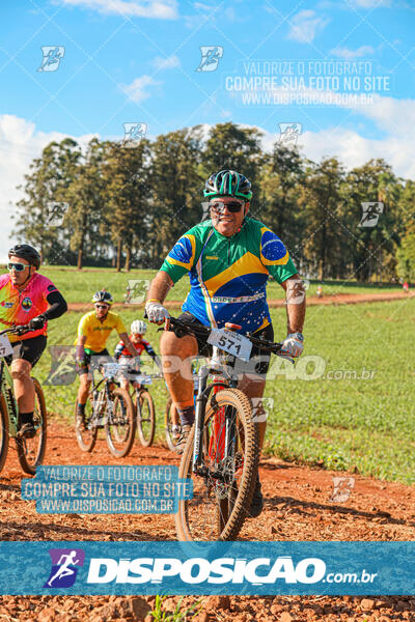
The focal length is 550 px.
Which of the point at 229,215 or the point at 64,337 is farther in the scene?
the point at 64,337

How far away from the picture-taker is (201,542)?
382cm

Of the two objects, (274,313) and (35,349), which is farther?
(274,313)

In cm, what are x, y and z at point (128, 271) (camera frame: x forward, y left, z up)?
(4944, 716, 360)

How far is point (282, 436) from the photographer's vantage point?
1133cm

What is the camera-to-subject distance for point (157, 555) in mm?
3871

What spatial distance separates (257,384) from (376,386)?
17507 mm

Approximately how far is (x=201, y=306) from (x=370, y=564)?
2346 millimetres

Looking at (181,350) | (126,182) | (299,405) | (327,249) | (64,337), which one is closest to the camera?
(181,350)

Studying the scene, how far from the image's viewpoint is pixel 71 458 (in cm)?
835

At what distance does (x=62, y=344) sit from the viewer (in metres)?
23.0

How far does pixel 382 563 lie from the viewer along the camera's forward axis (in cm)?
416

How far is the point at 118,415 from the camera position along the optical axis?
901cm

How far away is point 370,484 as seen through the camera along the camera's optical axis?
834cm

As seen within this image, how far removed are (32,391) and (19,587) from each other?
10.6ft

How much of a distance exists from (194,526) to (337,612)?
1176 mm

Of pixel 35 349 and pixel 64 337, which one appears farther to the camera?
pixel 64 337

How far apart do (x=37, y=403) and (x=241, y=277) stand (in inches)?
147

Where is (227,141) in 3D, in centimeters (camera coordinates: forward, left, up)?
(4528, -167, 1402)

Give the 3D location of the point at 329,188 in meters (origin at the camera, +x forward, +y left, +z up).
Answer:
(55.66, -12.38, 12.49)

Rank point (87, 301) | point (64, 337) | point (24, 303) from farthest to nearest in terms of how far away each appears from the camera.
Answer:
point (87, 301) > point (64, 337) > point (24, 303)

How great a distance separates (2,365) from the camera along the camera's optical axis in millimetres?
5969

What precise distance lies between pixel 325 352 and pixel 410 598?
23.6 metres
